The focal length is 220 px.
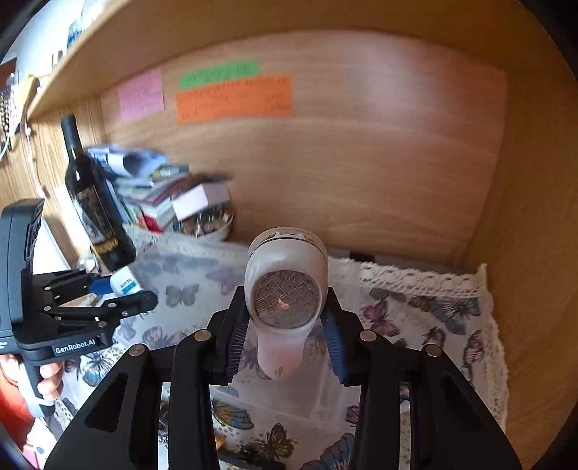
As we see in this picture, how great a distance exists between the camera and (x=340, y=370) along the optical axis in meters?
0.069

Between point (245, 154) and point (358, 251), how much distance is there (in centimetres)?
24.8

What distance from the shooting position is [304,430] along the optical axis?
0.147 m

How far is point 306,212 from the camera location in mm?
359

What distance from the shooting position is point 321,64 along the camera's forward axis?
0.716ft

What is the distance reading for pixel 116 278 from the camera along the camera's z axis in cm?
18.1

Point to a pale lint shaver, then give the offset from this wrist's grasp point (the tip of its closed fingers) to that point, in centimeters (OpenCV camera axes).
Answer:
(285,289), offset (0.0, -1.3, -2.8)

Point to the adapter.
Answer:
(125, 284)

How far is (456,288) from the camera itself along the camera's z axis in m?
0.243

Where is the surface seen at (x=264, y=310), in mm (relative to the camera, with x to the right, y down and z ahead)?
(-9, 34, 104)

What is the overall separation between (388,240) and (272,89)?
0.961 ft

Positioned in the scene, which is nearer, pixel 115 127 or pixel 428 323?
pixel 428 323

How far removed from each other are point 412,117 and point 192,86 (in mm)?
333

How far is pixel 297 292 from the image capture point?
10.1 centimetres

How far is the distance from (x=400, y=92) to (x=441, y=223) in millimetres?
208

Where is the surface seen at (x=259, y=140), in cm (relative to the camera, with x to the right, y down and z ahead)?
(-3.6, -14.9, 31.1)

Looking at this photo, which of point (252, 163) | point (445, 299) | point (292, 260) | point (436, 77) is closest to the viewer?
point (292, 260)

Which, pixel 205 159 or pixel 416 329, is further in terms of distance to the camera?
pixel 205 159

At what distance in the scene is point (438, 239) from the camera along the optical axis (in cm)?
30.5
